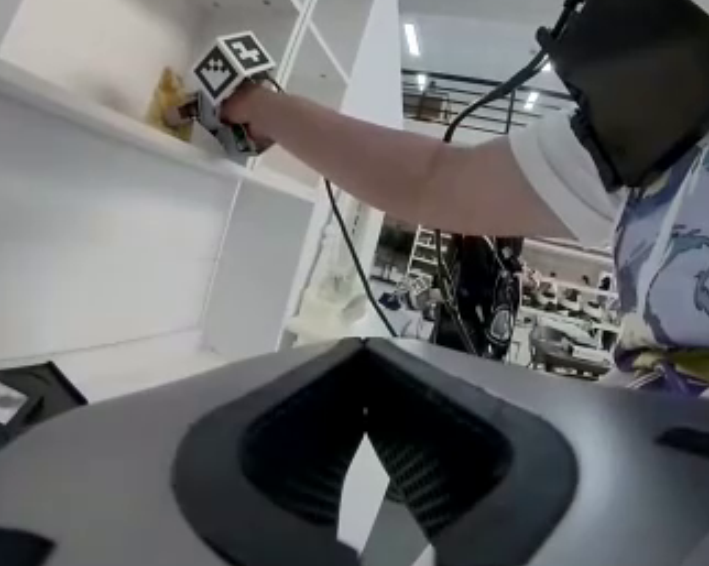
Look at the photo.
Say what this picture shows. A person is reaching into a white shelf with a hand-held device, seen from a camera mounted above a grey and black gripper.
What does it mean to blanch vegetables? Boil them briefly, then cool in ice water
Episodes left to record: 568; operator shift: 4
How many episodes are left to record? 568 episodes
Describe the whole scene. A person in a patterned top with white sleeves reaches an arm into white shelving, holding a device topped with a marker cube. A grey and black gripper body fills the bottom of the view. Behind them is a bright room with ceiling lights, a railing and cluttered shelves.
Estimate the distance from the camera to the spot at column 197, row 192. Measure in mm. 741 millimeters
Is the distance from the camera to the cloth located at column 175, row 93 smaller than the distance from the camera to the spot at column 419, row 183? No
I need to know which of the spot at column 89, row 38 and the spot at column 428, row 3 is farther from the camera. The spot at column 428, row 3
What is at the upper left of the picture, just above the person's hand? A cube with black and white markers
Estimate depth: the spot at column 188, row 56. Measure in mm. 540 millimeters
